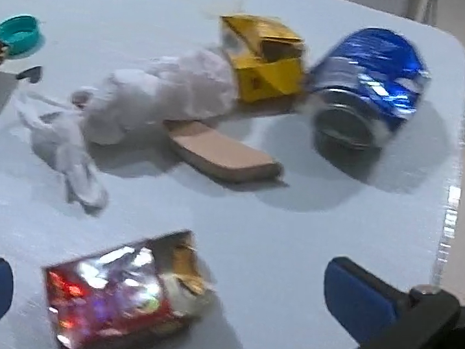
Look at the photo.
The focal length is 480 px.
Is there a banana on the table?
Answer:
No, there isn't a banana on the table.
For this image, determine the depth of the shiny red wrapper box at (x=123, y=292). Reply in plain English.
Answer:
The shiny red wrapper box at (x=123, y=292) sits about 246 mm away.
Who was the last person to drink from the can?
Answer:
The photo can't tell
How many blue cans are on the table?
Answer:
Just one
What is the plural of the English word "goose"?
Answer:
Geese
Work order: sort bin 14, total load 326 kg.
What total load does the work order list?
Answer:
326 kg
